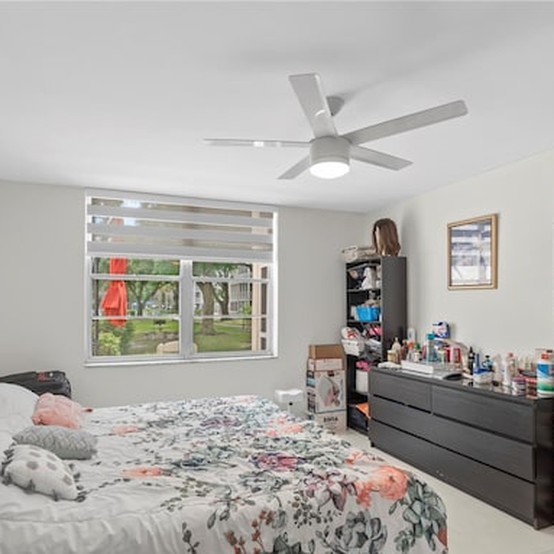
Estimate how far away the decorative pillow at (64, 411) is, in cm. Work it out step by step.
Edges: (34, 406), (89, 412)
True size ≈ 32.3 cm
Size in pixels = √((89 − 34)² + (412 − 406)²) = 55 px
Focal length ≈ 440 px
Depth = focal length × true size / size in pixels = 440 × 32.3 / 55 = 258.4 cm
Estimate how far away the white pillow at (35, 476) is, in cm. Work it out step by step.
Edges: (1, 467), (79, 489)
True size ≈ 30.9 cm
Size in pixels = √((79 − 1)² + (489 − 467)²) = 81 px
Depth = focal length × true size / size in pixels = 440 × 30.9 / 81 = 167.9 cm
